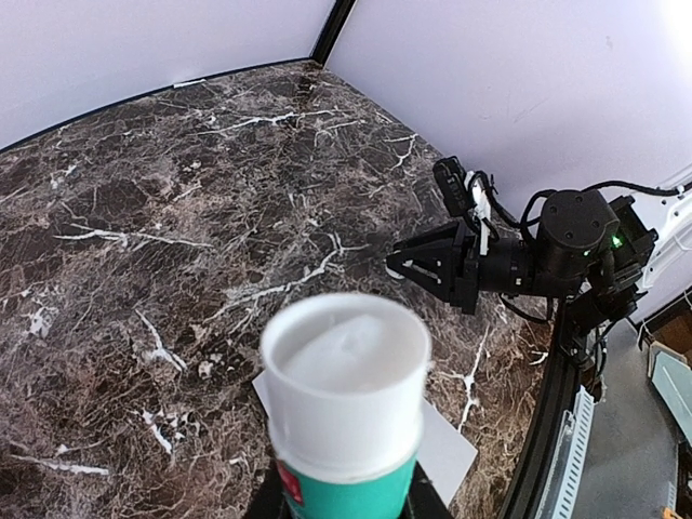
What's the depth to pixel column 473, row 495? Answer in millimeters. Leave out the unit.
315
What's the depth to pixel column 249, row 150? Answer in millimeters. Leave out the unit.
482
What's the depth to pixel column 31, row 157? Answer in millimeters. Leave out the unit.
331
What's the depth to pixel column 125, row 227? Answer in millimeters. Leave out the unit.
340
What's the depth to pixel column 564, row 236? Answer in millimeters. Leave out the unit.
255
